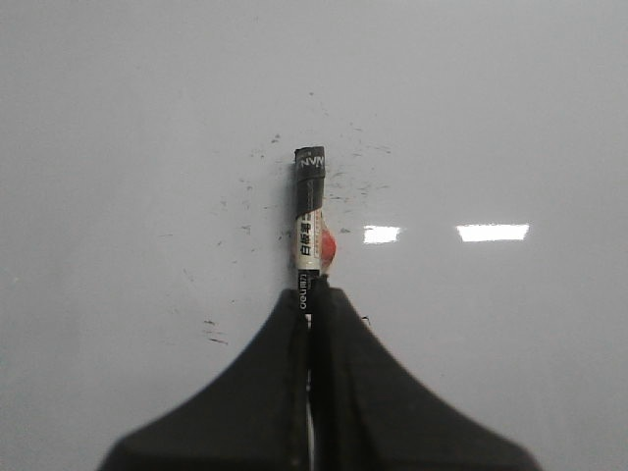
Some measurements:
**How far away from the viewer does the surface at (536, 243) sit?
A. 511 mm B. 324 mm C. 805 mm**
B. 324 mm

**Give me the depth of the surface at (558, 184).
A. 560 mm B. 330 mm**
B. 330 mm

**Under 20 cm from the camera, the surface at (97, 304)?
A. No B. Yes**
A. No

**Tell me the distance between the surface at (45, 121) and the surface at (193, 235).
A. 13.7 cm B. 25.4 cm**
A. 13.7 cm

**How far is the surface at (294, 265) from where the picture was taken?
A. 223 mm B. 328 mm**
B. 328 mm

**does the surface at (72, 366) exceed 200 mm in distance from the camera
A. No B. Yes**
B. Yes

